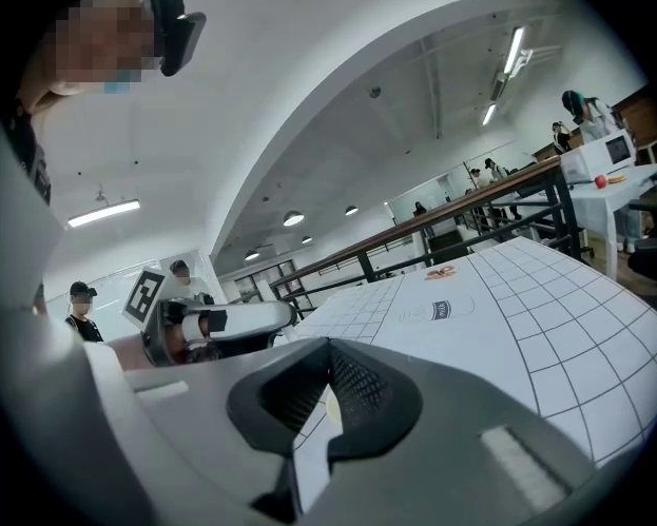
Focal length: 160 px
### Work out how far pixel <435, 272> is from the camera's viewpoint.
Its depth is about 22.8 inches.

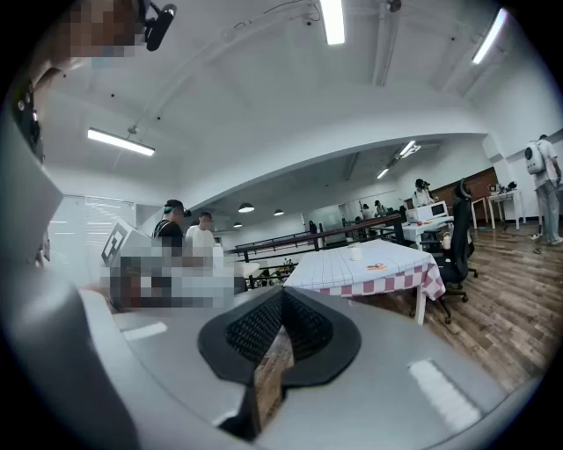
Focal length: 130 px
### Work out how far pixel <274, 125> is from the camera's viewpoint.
Its depth is about 83.1 inches.

